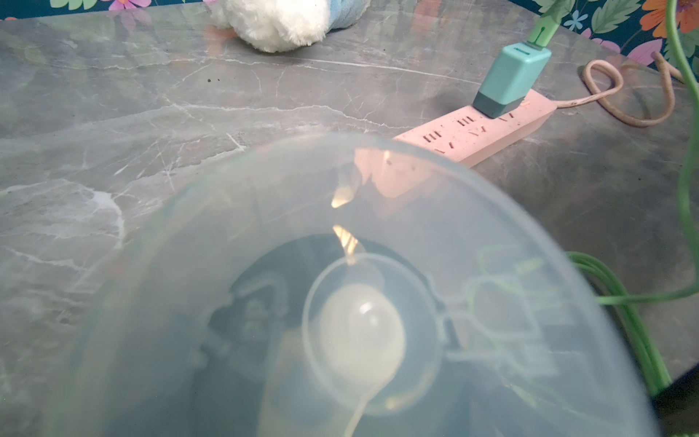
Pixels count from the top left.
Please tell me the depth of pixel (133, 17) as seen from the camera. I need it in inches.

12.5 in

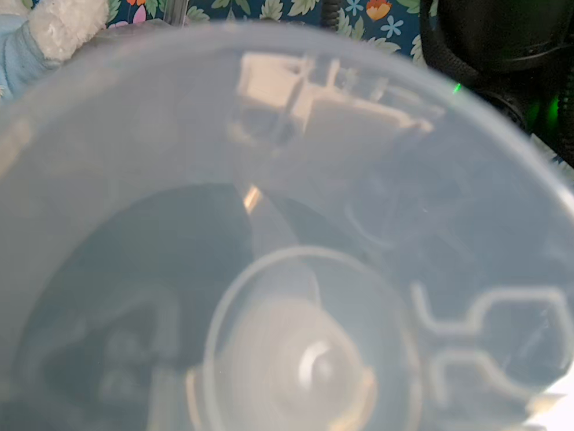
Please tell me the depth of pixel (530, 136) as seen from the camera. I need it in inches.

8.5 in

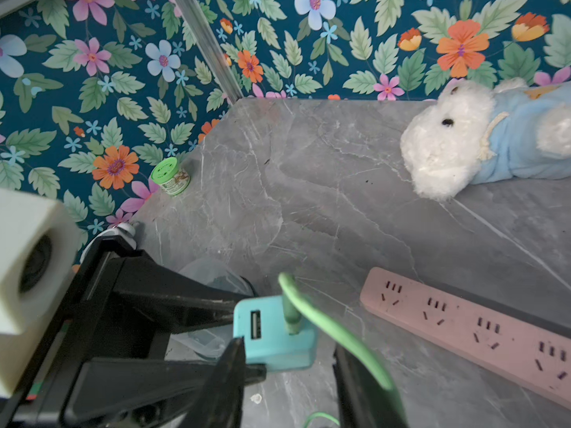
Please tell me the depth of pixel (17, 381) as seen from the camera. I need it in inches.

4.5 in

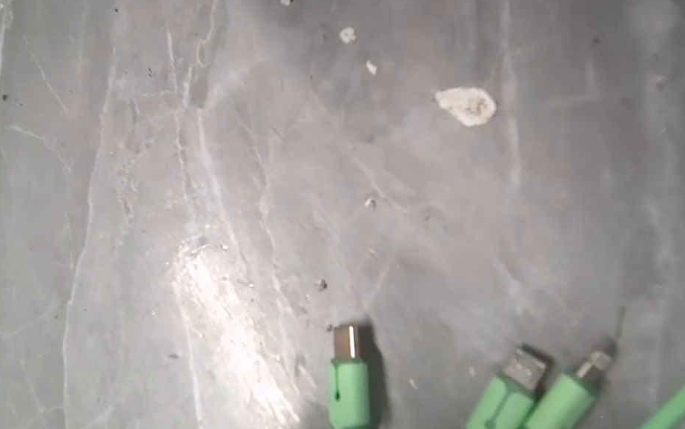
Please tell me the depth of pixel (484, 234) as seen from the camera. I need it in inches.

4.7 in

